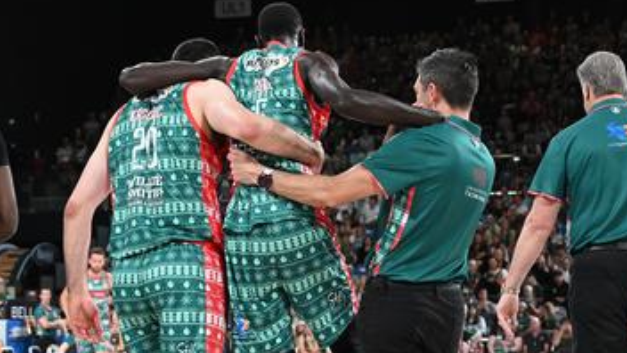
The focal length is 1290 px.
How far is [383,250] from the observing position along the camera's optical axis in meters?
4.62

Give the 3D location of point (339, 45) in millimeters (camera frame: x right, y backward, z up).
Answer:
(692, -34655, 3496)

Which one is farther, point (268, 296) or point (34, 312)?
point (34, 312)

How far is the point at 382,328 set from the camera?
447 cm

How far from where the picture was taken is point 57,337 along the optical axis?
19.3 metres

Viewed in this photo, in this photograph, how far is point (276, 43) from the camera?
5227 mm

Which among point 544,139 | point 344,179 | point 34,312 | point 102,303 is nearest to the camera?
point 344,179

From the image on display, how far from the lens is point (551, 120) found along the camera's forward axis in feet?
96.3

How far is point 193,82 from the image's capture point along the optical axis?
190 inches

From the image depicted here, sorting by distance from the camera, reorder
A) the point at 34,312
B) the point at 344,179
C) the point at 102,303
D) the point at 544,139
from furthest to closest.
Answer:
the point at 544,139 → the point at 34,312 → the point at 102,303 → the point at 344,179

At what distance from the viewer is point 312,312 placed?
495 centimetres

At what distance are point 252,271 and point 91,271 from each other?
10531 mm

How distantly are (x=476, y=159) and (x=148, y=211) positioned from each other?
1201 millimetres

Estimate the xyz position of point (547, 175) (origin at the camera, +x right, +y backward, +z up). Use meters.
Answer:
(1.02, -5.62, 0.00)

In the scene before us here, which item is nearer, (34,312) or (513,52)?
(34,312)

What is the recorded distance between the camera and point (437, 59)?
16.1 ft

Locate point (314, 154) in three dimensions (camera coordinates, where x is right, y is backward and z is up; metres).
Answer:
(0.00, -4.88, 0.08)

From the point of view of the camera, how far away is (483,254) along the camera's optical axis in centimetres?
2402

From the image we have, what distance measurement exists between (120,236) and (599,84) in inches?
87.9

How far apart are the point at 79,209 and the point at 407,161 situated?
1.33 meters

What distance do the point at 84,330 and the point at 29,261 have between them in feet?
72.2

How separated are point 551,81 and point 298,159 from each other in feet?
86.5

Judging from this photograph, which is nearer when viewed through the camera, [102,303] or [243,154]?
[243,154]
